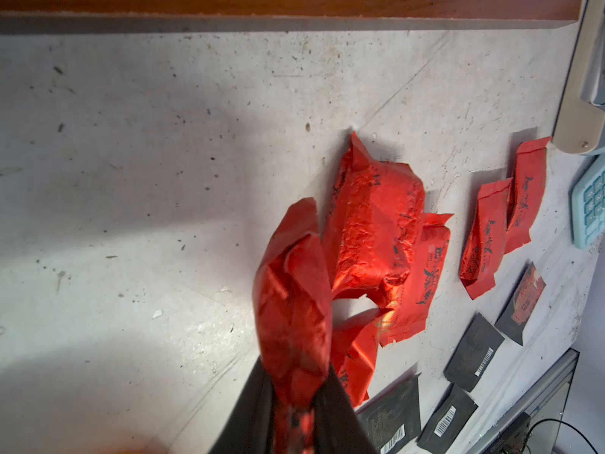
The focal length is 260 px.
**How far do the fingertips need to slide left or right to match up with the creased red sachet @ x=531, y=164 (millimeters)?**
Right: 229 millimeters.

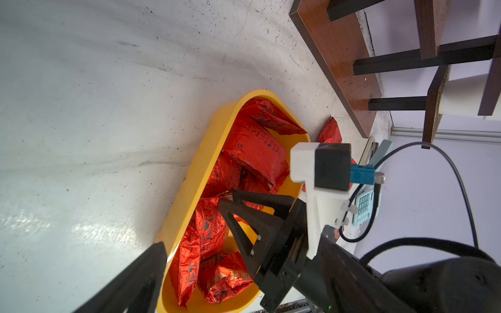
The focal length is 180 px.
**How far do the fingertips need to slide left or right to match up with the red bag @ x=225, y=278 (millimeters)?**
Left: 26 millimeters.

